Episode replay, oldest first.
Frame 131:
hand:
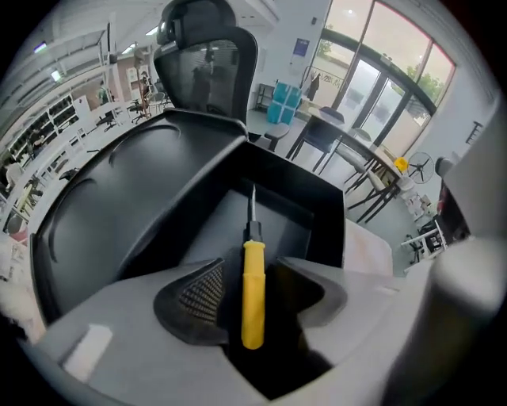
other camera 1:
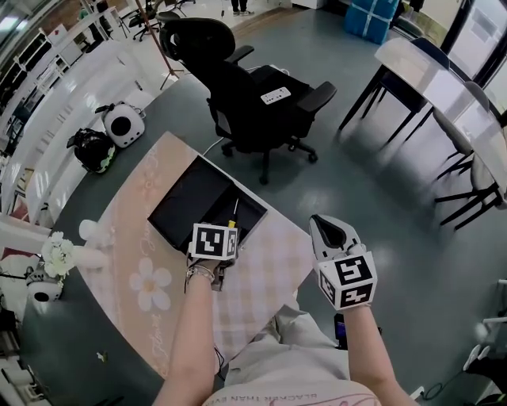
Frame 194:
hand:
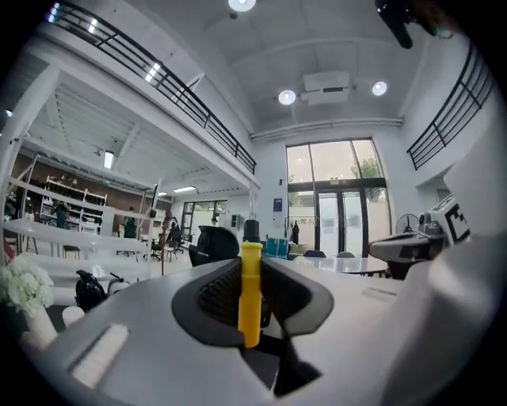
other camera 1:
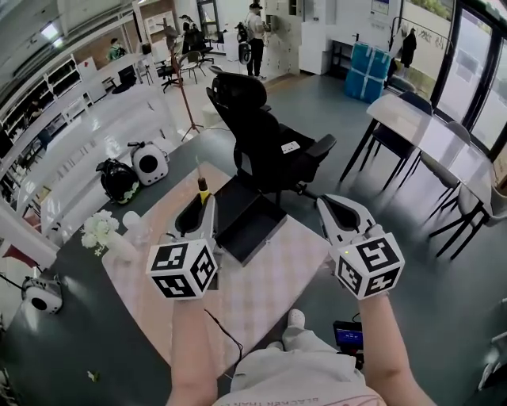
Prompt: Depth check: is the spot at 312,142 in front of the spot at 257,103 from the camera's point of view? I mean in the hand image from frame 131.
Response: yes

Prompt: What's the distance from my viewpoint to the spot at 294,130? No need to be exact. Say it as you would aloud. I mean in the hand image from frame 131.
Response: two hundred forty-four centimetres

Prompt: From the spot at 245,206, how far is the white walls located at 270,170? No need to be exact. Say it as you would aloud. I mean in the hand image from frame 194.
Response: one hundred seventy-five centimetres

